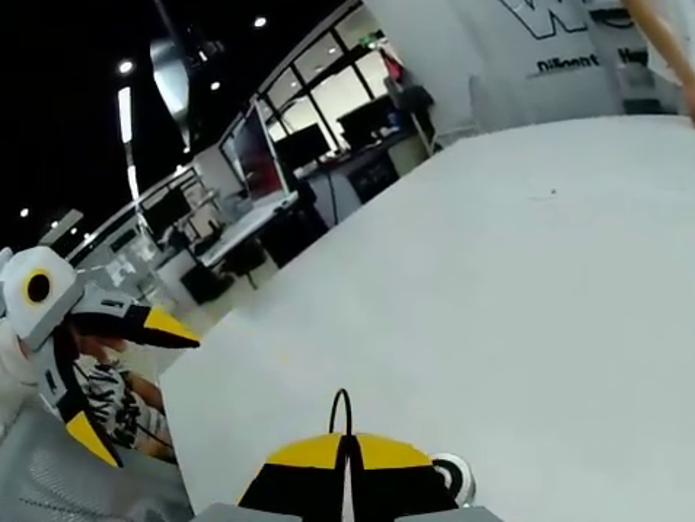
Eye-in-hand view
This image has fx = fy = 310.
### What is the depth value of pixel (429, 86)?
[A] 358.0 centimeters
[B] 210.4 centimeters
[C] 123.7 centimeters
[B]

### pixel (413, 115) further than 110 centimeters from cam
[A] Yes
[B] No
[A]

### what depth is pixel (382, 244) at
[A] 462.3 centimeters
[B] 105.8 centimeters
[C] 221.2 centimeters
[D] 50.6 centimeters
[D]

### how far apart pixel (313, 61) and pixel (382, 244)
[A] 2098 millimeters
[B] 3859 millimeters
[B]

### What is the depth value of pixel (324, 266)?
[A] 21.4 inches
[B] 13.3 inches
[A]

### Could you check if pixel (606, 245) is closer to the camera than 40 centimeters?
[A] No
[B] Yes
[B]

